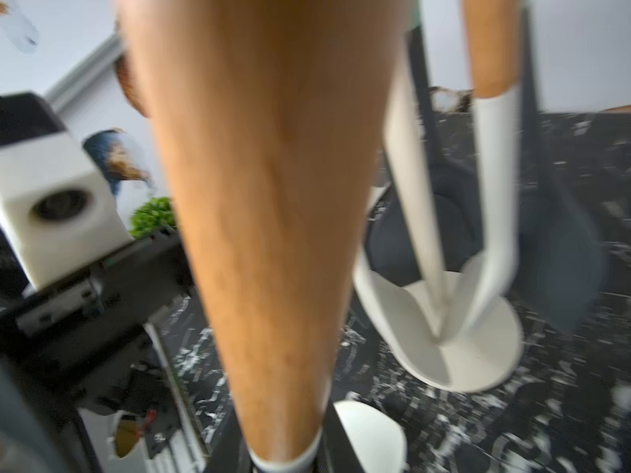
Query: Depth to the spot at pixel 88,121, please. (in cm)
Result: 52.8 cm or so.
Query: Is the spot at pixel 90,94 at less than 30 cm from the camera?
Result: no
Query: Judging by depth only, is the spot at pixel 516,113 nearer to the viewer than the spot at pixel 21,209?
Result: no
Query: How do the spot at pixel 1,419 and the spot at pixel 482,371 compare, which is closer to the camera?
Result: I'd say the spot at pixel 1,419.
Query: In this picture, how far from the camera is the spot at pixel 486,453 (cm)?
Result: Its depth is about 26.9 cm.
